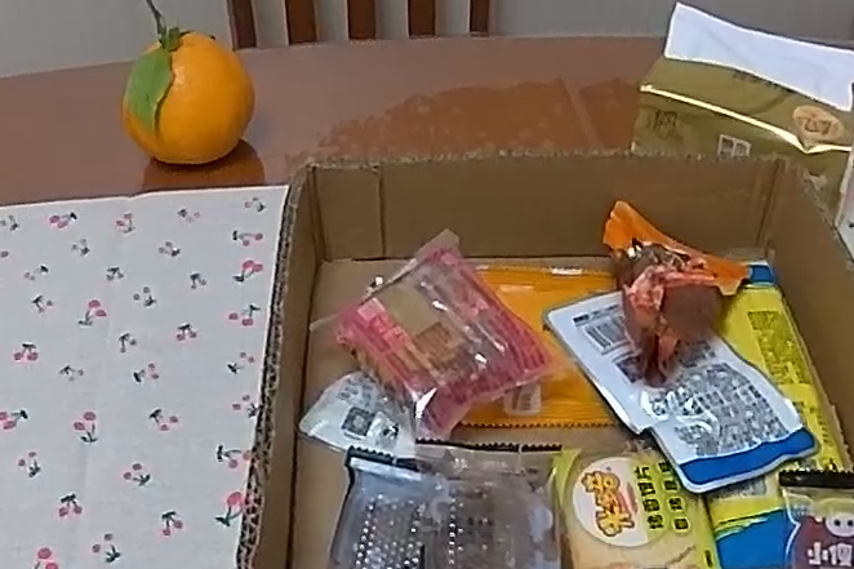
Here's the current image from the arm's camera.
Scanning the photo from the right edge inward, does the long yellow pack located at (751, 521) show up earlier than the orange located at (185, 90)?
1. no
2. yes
2
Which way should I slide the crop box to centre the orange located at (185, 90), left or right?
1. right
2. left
2
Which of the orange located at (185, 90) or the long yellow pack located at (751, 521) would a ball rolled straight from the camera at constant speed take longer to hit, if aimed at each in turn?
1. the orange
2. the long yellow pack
1
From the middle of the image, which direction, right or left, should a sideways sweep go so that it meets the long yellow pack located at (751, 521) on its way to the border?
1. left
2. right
2
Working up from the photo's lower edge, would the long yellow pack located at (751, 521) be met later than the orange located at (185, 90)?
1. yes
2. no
2
